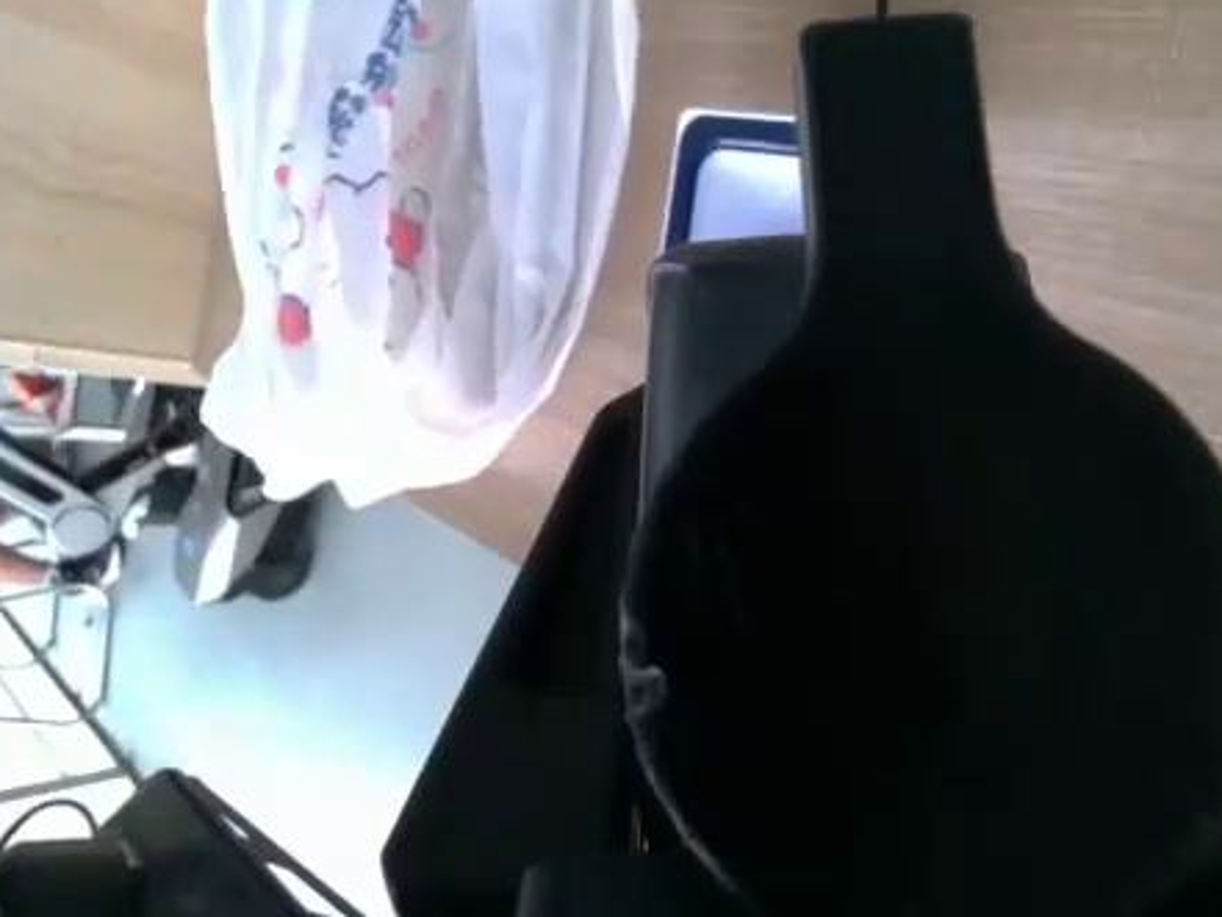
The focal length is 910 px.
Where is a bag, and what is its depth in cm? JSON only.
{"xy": [422, 90], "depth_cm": 51.9}
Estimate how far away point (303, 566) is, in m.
2.021
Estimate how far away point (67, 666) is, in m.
2.942
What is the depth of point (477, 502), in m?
0.519
